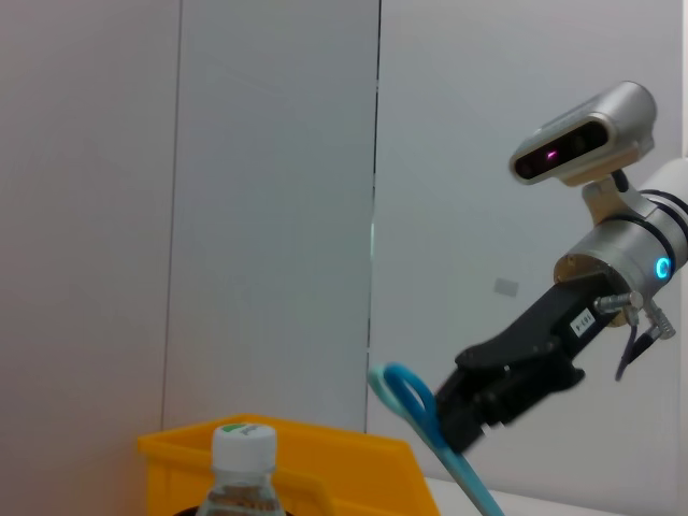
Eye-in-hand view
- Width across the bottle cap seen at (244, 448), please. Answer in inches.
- 1.2 in
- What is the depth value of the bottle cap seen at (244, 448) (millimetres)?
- 313 mm
